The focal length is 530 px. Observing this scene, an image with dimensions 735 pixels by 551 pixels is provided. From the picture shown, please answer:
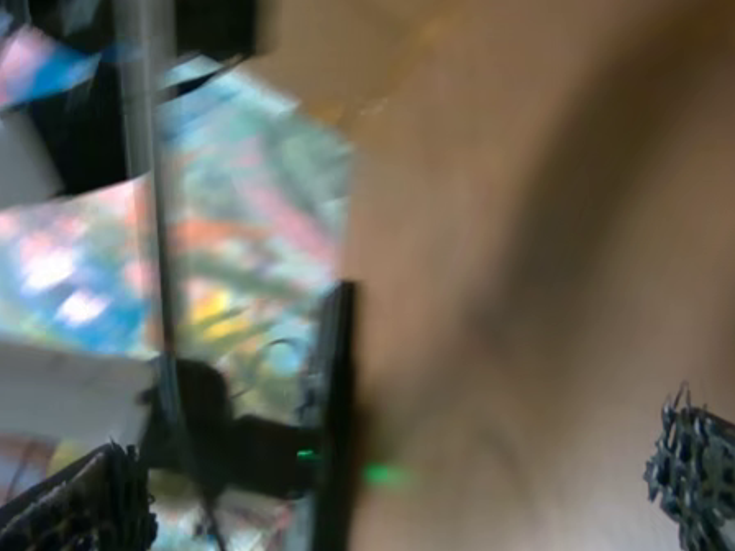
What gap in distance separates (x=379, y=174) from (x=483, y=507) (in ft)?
1.445

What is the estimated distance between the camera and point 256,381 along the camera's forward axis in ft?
4.742

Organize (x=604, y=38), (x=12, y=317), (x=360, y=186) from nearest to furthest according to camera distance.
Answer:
(x=604, y=38) → (x=360, y=186) → (x=12, y=317)

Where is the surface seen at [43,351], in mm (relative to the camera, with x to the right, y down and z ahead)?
(-227, 53, 378)

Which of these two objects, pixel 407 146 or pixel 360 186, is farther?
pixel 360 186

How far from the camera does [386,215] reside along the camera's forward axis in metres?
0.579

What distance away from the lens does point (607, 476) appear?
23.5 centimetres

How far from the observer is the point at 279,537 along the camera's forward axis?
42.6 centimetres

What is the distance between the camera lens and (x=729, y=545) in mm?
71

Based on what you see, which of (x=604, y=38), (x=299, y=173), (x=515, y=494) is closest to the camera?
(x=515, y=494)

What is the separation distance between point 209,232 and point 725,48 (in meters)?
0.933

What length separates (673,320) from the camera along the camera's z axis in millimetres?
235

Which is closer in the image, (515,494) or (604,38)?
(515,494)

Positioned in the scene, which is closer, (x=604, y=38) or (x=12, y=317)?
(x=604, y=38)

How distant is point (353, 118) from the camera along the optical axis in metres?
0.812

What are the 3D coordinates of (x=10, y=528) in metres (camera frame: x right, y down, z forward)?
(-0.045, 0.032, 0.069)

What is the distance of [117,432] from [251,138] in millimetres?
620

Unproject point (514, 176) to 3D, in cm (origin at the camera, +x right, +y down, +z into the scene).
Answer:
(10.9, -7.4, 39.2)

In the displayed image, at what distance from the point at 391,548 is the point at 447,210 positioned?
26.9 centimetres

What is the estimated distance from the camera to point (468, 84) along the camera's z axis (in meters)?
0.525

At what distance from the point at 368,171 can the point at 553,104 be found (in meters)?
0.340

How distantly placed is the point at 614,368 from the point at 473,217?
19.6cm

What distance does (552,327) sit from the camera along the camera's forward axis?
300 mm
